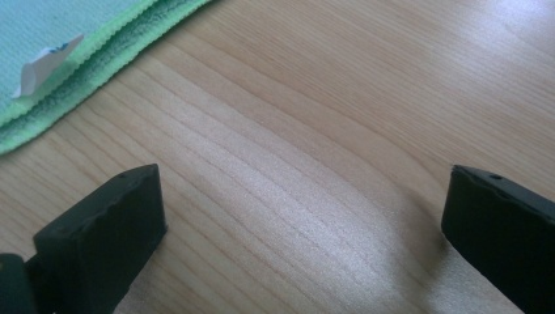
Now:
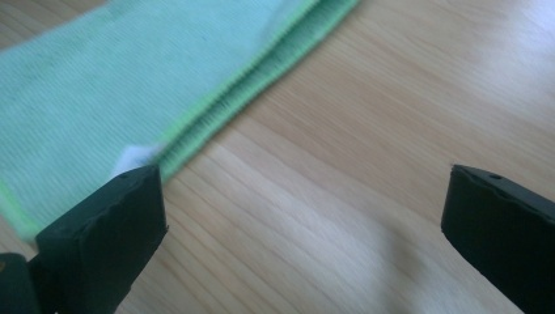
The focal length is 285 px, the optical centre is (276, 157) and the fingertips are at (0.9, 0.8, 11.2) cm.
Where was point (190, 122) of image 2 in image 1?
[120, 29]
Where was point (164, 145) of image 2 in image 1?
[87, 51]
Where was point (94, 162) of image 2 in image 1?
[5, 68]
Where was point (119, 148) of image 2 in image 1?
[34, 52]
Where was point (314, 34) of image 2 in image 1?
out of view
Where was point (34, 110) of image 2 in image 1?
out of view
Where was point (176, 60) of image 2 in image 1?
out of view
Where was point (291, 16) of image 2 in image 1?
out of view
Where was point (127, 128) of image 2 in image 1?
[44, 32]
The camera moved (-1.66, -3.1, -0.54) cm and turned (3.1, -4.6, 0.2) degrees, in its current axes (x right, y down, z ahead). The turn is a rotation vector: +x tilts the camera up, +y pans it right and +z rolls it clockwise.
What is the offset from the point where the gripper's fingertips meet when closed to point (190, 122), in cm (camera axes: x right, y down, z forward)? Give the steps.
Match in image 1: (120, 29)
Lens distortion: small
Corrected for the turn = (120, 29) rotated by (-3.1, 4.6, -0.2) degrees = (151, 52)
Shift in y = 52 - 122 = -70 px
Pixels from centre = 52 - 157 = -105 px
Depth = (focal length · move down - pixels from centre · move ahead) / shift = (285 · (-3.1) - (-105) · (-0.54)) / (-70) = (-883.5 - 56.7) / (-70) = -940.2 / (-70) = 13.4 cm
Right of the camera = (x - centre x) · depth / focal length = (190 - 276) · 13.4 / 285 = -4.0 cm
Down from the camera = (y - centre y) · depth / focal length = (122 - 157) · 13.4 / 285 = -1.6 cm
Offset = (right, down, depth) - fingertips = (-4.0, -1.6, 13.4) - (0.9, 0.8, 11.2) = (-4.9, -2.4, 2.2) cm
Between the fingers? no
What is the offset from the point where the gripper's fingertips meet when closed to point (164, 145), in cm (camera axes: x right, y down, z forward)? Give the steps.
Match in image 1: (87, 51)
Lens distortion: small
Corrected for the turn = (87, 51) rotated by (-3.1, 4.6, -0.2) degrees = (121, 73)
Shift in y = 73 - 145 = -72 px
Pixels from centre = 73 - 157 = -84 px
Depth = (focal length · move down - pixels from centre · move ahead) / shift = (285 · (-3.1) - (-84) · (-0.54)) / (-72) = (-883.5 - 45.36) / (-72) = -928.86 / (-72) = 12.9 cm
Right of the camera = (x - centre x) · depth / focal length = (164 - 276) · 12.9 / 285 = -5.1 cm
Down from the camera = (y - centre y) · depth / focal length = (145 - 157) · 12.9 / 285 = -0.5 cm
Offset = (right, down, depth) - fingertips = (-5.1, -0.5, 12.9) - (0.9, 0.8, 11.2) = (-6.0, -1.3, 1.7) cm
Between the fingers? no
